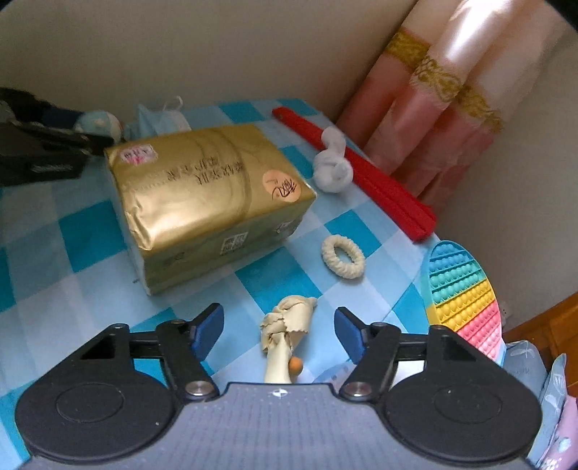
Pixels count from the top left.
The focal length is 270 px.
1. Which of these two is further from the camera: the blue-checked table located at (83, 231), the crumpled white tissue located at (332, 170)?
crumpled white tissue
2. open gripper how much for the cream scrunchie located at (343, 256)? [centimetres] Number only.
5.0
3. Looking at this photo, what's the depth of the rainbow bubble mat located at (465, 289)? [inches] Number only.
12.1
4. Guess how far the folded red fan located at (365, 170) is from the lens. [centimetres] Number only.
33.7
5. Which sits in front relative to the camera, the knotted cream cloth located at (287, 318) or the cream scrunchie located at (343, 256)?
knotted cream cloth
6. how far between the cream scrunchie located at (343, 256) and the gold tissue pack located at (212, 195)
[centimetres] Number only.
15.0
